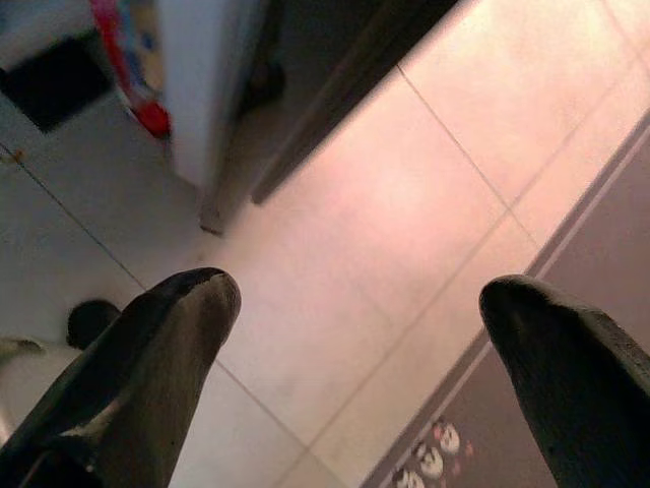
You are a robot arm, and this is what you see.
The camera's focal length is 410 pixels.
**Need depth of the spot at (181,432) from the camera. In cm, please.**
Around 7.7 cm.

**From the camera, how far is the spot at (99,348), in cm?**
Around 6.6 cm.

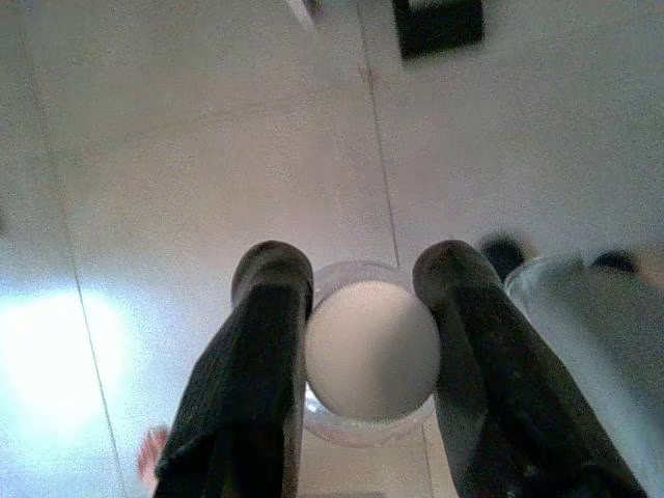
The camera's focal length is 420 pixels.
**Need depth of the spot at (392,358) from the camera. In cm, please.**
Around 7.8 cm.

**From the camera, how far is the spot at (315,166), in cm?**
Around 64.1 cm.

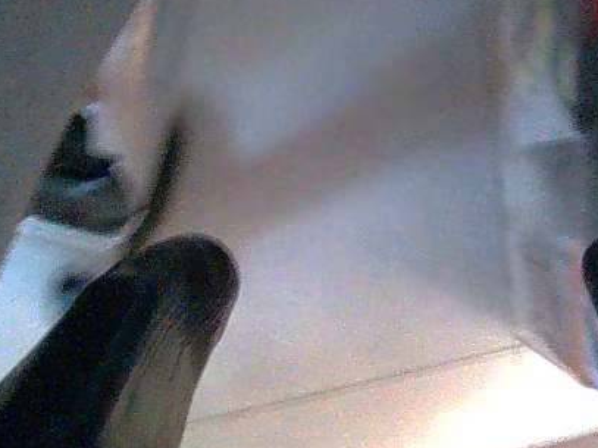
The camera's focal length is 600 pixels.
**Need depth of the spot at (278,395) from the camera. In cm, please.**
Around 59.1 cm.

**From the camera, how far is the spot at (398,431), in cm?**
Around 60.0 cm.

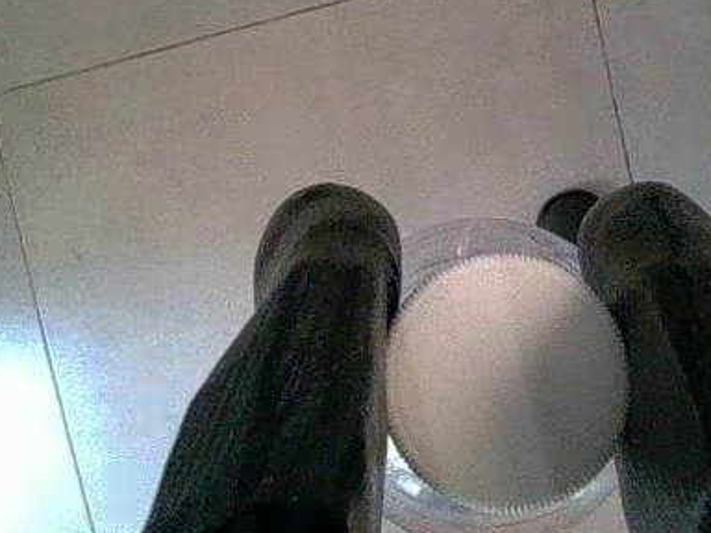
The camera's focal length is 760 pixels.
**Need depth of the spot at (449,408) from the camera. In cm, please.**
Around 8.1 cm.

**From the camera, how far is the spot at (49,302), in cm?**
Around 76.9 cm.

